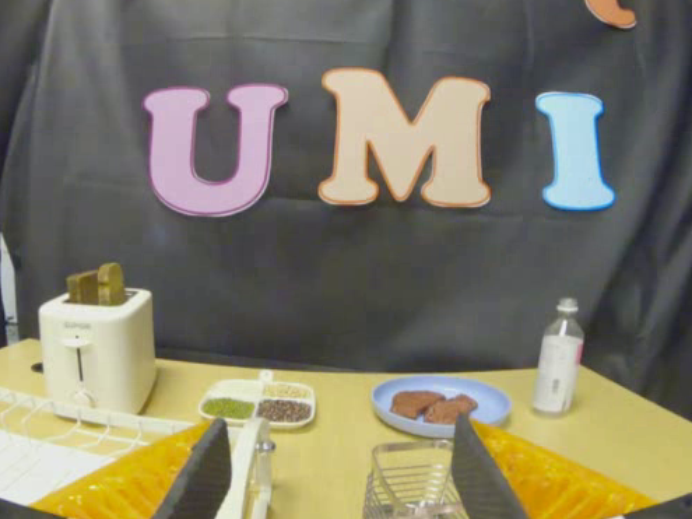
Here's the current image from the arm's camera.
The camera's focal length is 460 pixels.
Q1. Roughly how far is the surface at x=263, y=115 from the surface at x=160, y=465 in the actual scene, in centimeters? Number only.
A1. 92.1

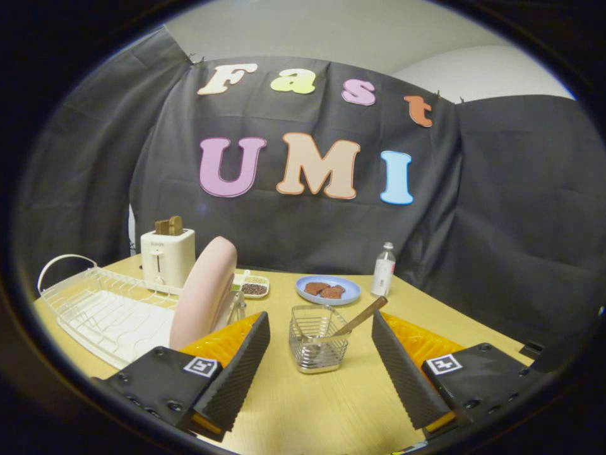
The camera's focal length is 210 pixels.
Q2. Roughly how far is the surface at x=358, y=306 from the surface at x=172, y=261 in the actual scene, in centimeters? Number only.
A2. 52.6

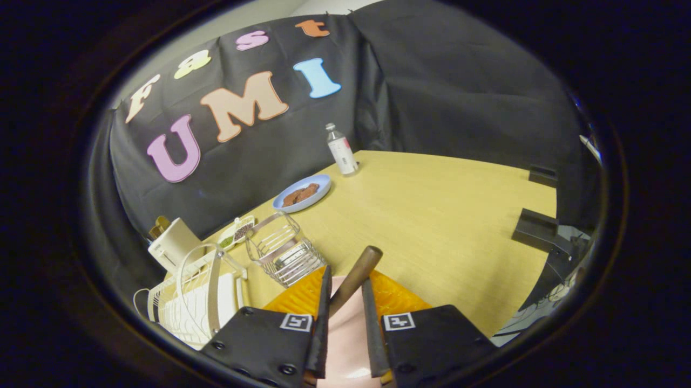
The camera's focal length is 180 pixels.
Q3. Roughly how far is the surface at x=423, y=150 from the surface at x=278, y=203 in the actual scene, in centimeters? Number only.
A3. 94.1

